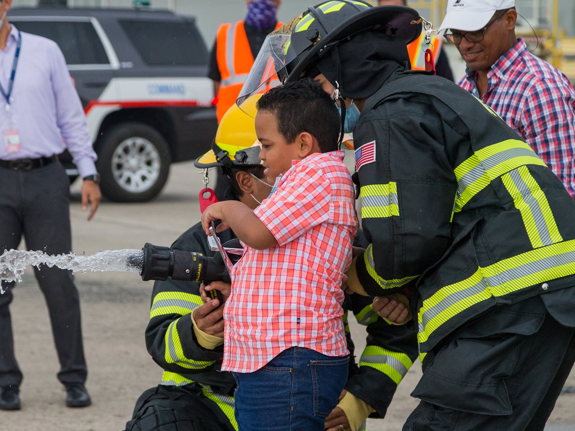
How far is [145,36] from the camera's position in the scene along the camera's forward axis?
475 inches

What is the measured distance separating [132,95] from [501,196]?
9.49 meters

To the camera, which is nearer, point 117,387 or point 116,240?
point 117,387

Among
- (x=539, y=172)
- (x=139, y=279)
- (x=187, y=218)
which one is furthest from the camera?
(x=187, y=218)

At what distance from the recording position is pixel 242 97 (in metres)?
3.21

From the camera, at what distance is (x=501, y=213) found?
2.55 meters

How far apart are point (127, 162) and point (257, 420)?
9.37m

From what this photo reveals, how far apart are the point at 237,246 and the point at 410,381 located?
2.84 metres

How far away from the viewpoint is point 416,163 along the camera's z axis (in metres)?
2.49

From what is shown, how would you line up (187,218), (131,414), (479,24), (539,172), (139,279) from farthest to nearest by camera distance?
(187,218) > (139,279) > (131,414) > (479,24) > (539,172)

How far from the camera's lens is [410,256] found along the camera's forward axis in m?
2.52

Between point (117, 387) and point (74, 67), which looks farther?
point (74, 67)

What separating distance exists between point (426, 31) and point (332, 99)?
15.1 inches

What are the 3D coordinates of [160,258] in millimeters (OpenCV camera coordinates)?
(-332, 112, 2785)

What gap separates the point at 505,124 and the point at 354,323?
431cm

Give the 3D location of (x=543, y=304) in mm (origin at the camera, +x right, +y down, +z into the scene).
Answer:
(601, 209, 2541)

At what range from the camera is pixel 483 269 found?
2.54m

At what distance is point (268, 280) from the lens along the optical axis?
2675mm

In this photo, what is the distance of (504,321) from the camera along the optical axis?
8.34ft

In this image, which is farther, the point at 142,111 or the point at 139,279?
the point at 142,111

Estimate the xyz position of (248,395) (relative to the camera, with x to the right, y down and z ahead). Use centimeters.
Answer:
(-10, 46, 271)

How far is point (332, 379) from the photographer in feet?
8.90

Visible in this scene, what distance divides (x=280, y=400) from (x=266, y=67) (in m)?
1.01
